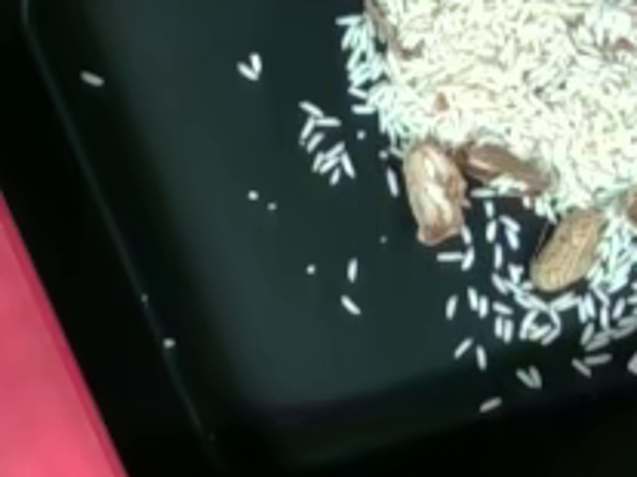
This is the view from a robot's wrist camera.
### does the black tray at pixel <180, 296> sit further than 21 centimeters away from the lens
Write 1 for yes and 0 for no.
1

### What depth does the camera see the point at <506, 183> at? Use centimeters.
27.2 centimeters from the camera.

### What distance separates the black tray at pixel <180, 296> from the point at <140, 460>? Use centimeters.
Best guess: 4.8 centimeters.

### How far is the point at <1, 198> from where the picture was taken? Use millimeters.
I'd estimate 253 millimeters.

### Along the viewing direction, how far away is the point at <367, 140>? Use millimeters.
That's 273 millimeters.

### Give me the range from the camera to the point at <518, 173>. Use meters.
Depth: 0.271 meters.

